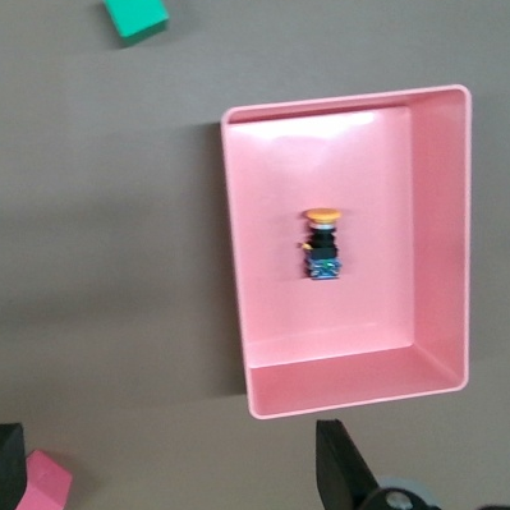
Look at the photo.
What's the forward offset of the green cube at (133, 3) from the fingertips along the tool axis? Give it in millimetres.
347 mm
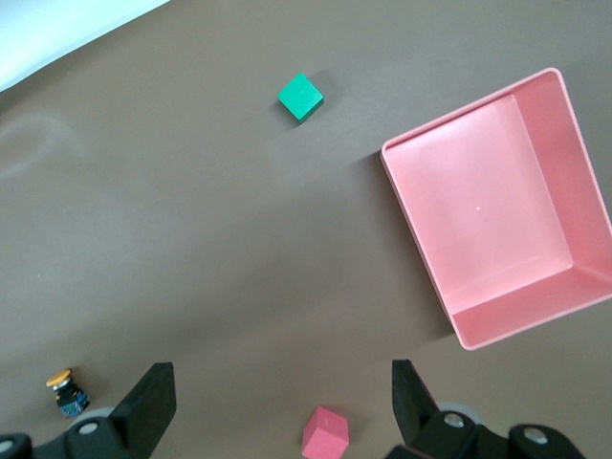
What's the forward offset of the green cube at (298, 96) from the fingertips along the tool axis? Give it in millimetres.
393 mm
